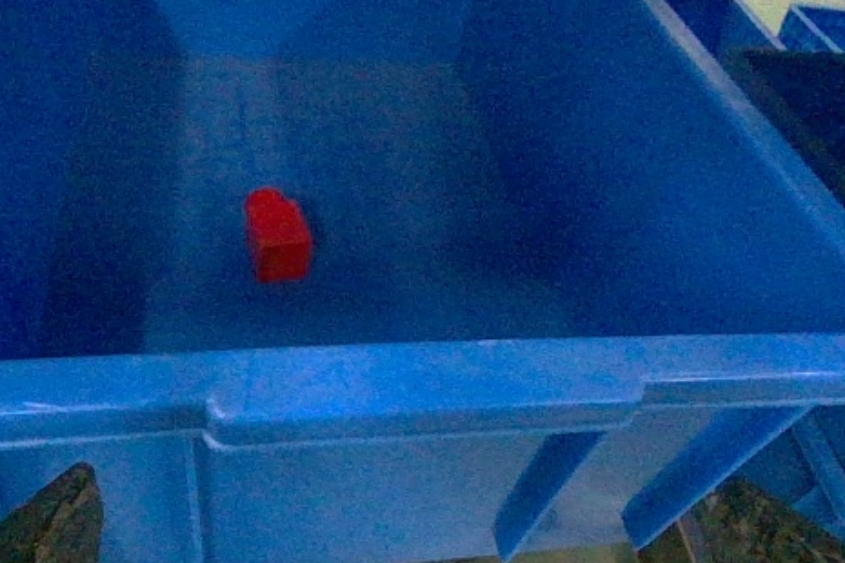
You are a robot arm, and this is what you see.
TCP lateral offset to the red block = left 0.049 metres
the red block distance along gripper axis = 0.329 metres
